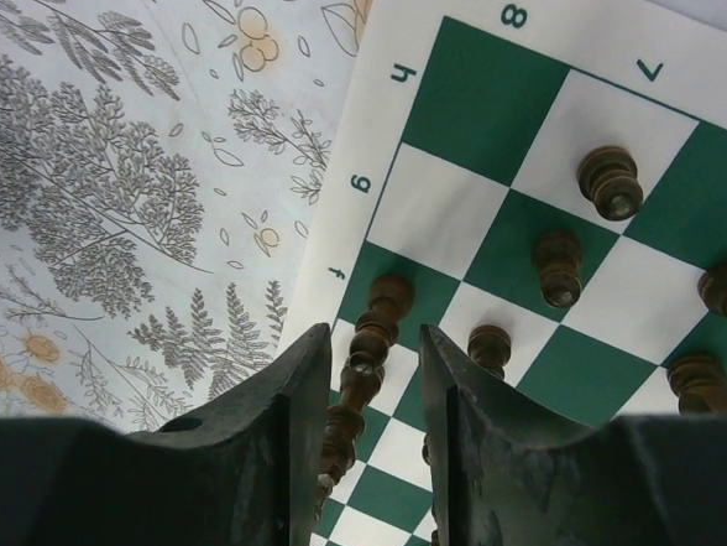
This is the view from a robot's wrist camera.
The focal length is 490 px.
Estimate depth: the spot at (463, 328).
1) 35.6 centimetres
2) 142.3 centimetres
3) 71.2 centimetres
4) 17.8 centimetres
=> 4) 17.8 centimetres
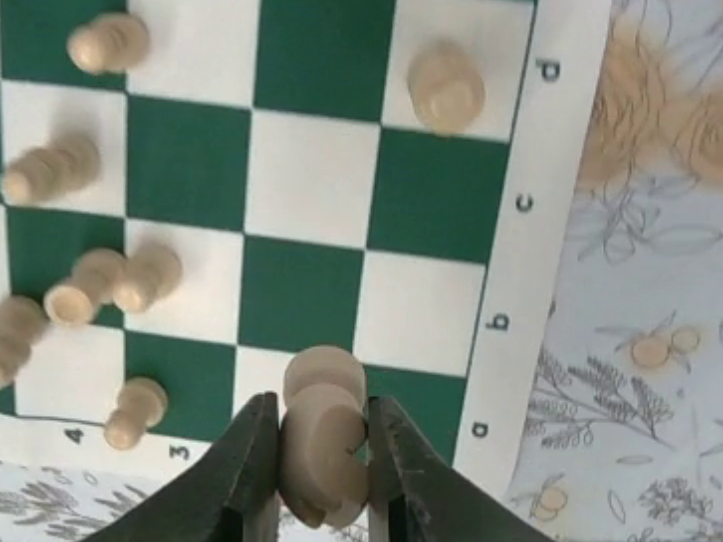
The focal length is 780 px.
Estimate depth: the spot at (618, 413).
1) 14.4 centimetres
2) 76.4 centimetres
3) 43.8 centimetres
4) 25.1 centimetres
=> 4) 25.1 centimetres
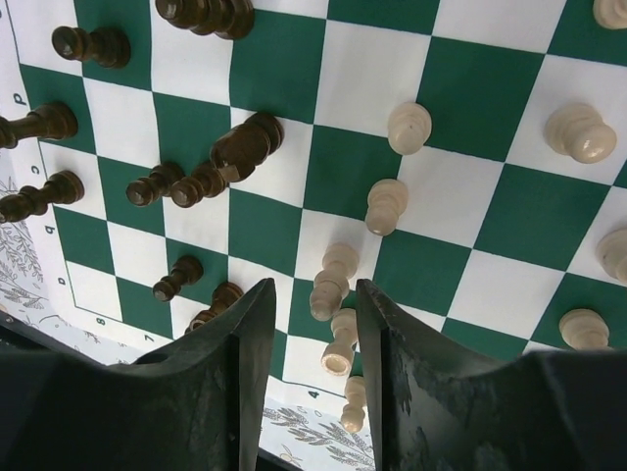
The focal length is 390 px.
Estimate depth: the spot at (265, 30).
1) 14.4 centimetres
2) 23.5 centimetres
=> 1) 14.4 centimetres
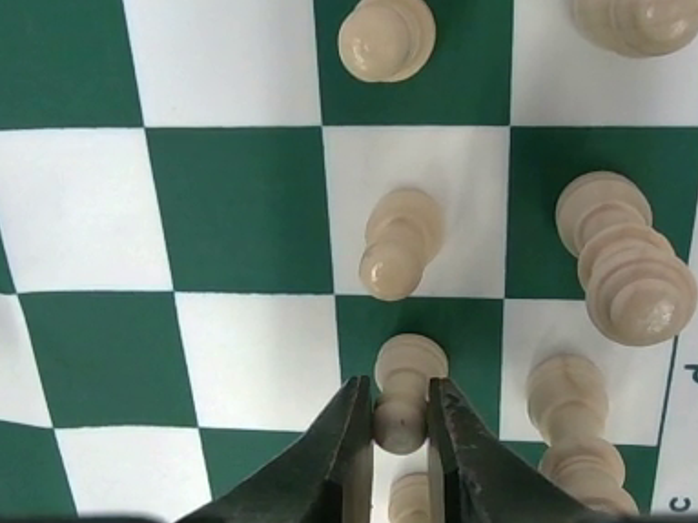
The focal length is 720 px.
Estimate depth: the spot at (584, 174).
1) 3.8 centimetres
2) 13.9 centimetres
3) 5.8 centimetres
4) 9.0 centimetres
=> 2) 13.9 centimetres
